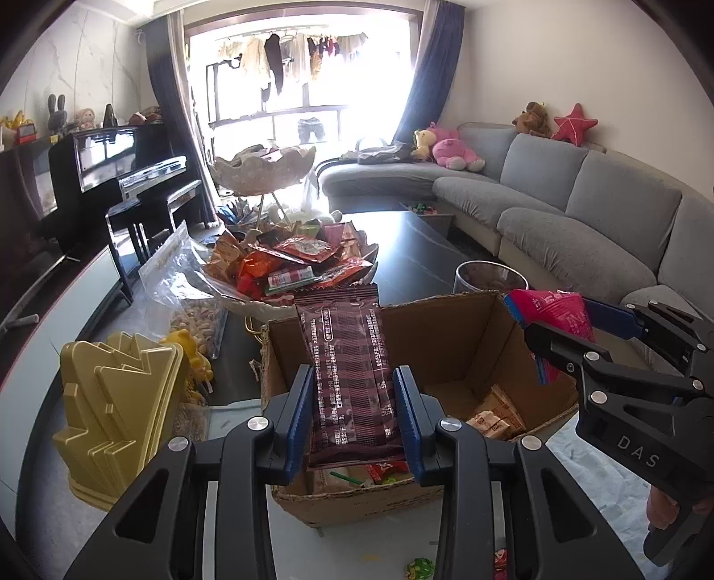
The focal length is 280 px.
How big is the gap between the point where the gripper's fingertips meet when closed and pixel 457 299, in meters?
0.16

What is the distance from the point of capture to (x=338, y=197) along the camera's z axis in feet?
5.61

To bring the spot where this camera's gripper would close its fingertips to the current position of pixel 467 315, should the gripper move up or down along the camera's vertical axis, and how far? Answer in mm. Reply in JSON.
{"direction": "up", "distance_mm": 23}

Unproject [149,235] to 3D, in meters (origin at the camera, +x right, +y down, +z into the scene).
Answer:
(-1.503, -0.503, 1.564)

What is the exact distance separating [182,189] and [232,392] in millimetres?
1930

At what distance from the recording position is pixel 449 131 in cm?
212.1

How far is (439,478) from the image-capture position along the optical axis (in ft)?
0.20

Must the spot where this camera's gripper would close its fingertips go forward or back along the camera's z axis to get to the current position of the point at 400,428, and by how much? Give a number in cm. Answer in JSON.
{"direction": "back", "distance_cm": 3.7}

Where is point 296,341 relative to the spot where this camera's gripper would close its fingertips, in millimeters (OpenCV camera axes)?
(-49, -1, 104)

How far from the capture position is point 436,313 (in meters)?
0.25

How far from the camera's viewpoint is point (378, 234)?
0.78 metres

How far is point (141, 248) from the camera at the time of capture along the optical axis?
155.4cm

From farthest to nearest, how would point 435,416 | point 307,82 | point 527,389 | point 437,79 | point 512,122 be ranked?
1. point 307,82
2. point 437,79
3. point 512,122
4. point 527,389
5. point 435,416

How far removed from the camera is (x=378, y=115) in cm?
312.6

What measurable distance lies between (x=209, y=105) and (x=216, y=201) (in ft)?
6.81

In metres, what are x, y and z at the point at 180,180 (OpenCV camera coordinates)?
(-1.381, -0.983, 1.711)

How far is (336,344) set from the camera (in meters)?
0.13

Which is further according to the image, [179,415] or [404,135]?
[404,135]

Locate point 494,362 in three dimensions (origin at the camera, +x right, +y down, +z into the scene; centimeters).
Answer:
(15.7, 6.6, 27.3)

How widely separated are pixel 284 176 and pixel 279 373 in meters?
0.30

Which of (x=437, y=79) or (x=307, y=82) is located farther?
(x=307, y=82)

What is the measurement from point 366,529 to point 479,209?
1393 mm

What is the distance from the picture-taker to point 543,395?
0.647ft

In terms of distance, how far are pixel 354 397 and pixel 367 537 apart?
0.651 ft

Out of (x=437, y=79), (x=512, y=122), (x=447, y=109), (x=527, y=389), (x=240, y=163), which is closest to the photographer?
(x=527, y=389)

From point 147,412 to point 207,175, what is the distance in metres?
2.47

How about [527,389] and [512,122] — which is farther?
[512,122]
